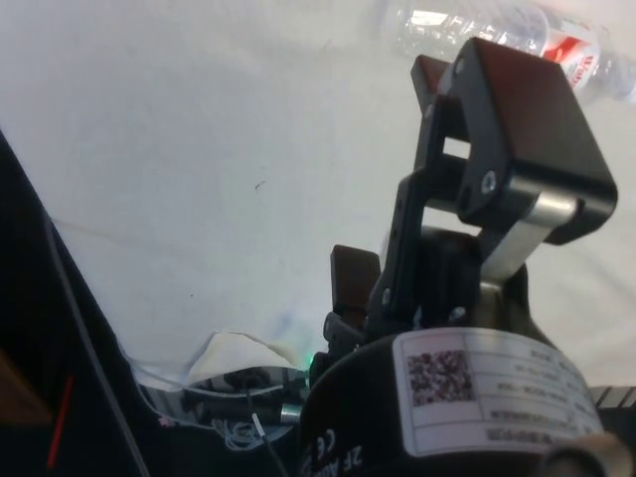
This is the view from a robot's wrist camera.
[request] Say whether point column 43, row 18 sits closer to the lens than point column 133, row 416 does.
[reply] yes
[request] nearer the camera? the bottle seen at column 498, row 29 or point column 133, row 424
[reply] bottle seen at column 498, row 29
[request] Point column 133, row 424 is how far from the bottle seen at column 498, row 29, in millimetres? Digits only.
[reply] 918
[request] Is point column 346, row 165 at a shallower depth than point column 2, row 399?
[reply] yes
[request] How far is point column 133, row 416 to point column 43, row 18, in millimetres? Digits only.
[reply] 767
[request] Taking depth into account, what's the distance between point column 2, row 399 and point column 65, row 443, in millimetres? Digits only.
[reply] 133
